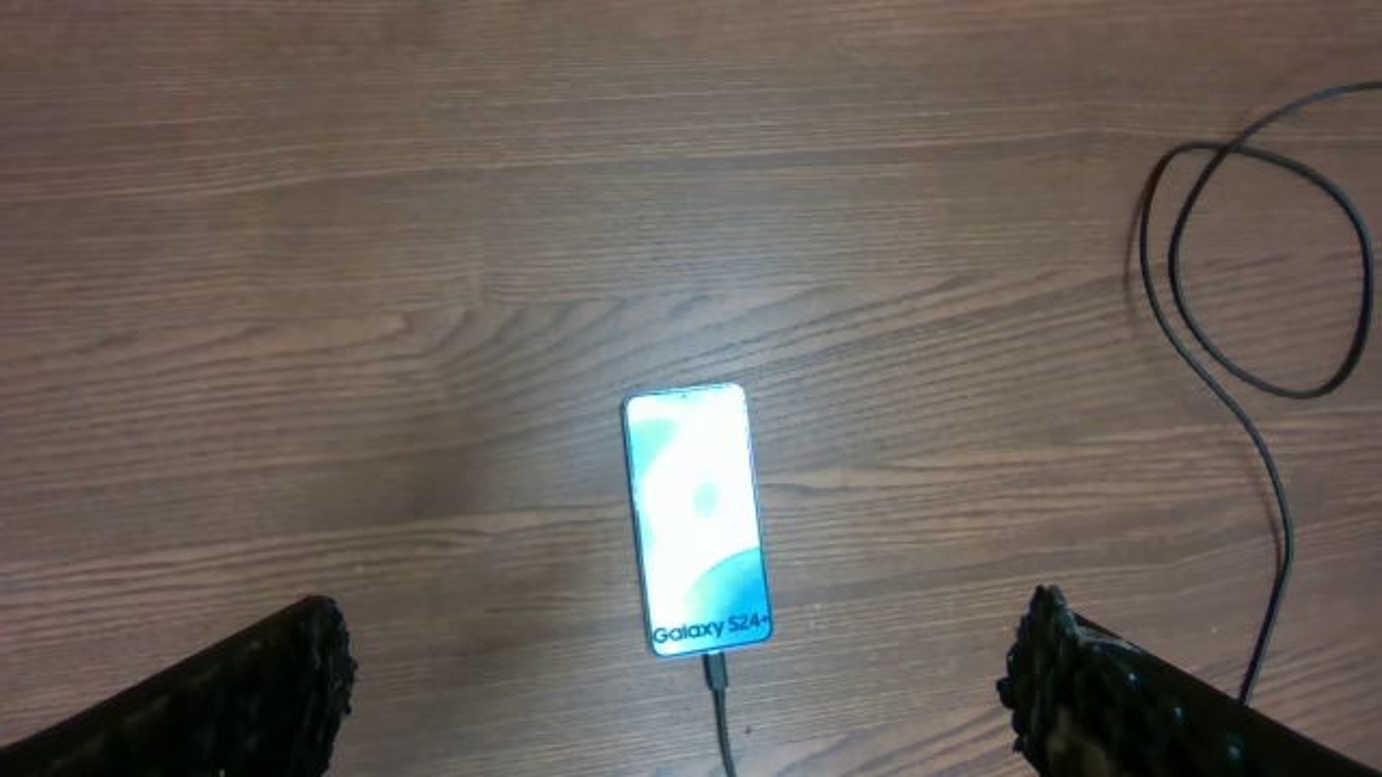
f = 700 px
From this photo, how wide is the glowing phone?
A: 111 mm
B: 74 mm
B: 74 mm
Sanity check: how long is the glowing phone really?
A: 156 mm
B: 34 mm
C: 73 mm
A: 156 mm
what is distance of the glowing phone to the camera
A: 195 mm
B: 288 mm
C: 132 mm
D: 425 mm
D: 425 mm
